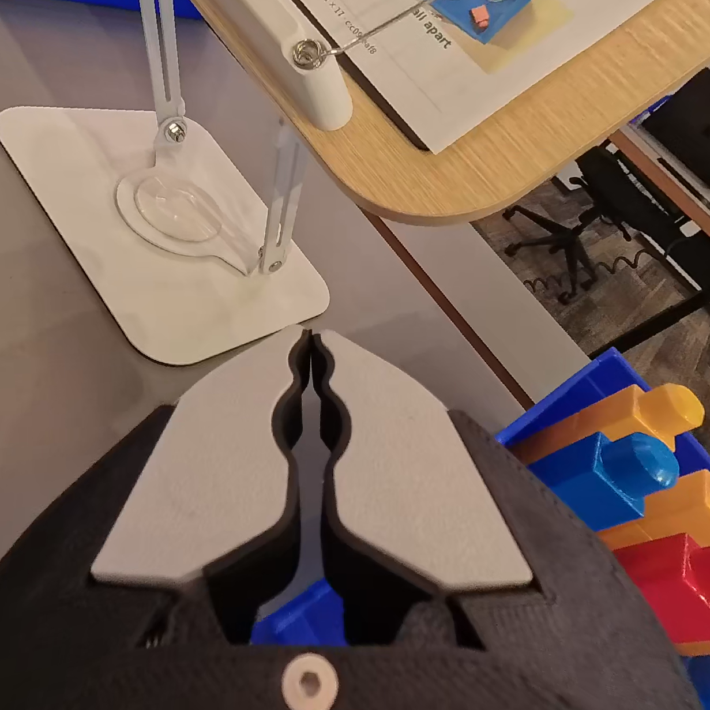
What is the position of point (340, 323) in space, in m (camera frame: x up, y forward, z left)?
(0.026, 0.365, 0.014)

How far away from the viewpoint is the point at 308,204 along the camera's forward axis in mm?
432

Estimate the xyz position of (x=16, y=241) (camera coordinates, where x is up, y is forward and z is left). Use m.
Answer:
(0.067, 0.251, 0.198)

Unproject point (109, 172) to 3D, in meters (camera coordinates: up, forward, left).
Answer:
(0.131, 0.315, 0.176)

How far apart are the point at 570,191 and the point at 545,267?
1.47 meters

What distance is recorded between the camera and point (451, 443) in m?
0.09

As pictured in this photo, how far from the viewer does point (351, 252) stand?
16.81 inches

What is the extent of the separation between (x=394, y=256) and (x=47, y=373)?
1.071 feet

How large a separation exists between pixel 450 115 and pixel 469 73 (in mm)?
17

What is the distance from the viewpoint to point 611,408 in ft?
0.97

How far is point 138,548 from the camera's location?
0.213 ft

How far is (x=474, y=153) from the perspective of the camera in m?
0.17

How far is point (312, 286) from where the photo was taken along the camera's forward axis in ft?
1.20

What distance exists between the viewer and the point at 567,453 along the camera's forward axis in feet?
0.83

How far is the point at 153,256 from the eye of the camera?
0.972 feet
